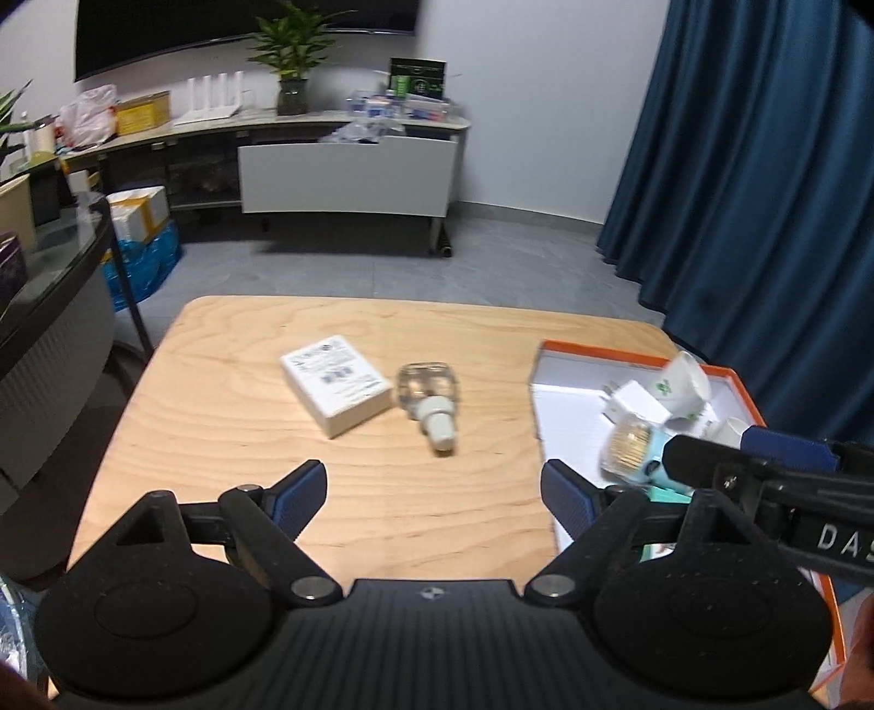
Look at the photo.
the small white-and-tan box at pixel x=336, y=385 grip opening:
0.061 m
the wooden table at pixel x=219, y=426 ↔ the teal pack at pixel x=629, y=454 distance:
0.308 m
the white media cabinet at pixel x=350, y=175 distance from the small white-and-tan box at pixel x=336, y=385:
0.898 m
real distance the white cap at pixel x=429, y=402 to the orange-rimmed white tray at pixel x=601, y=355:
0.159 m
